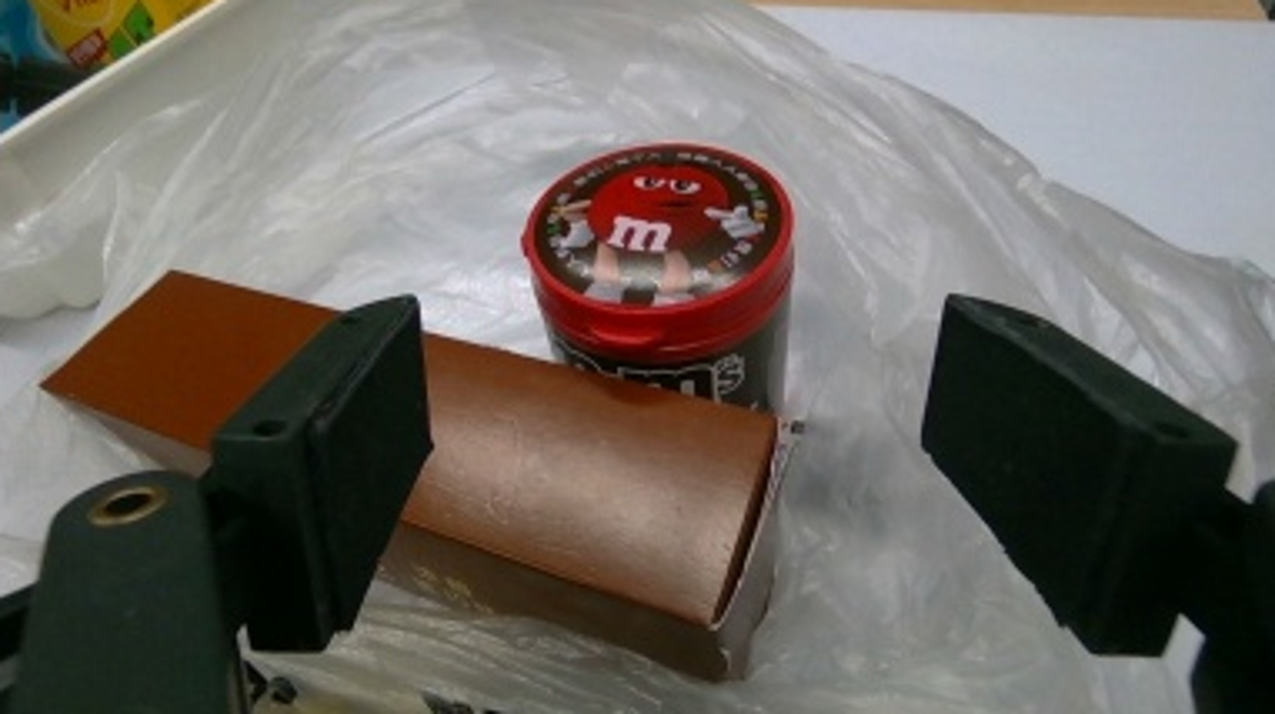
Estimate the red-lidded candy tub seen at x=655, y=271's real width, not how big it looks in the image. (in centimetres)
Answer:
About 6.3 centimetres
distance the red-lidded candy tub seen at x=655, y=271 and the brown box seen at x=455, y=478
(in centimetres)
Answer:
About 6.1 centimetres
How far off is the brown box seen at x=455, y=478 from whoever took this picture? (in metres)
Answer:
About 0.151 metres
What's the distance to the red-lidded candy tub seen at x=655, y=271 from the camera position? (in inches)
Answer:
About 6.2 inches
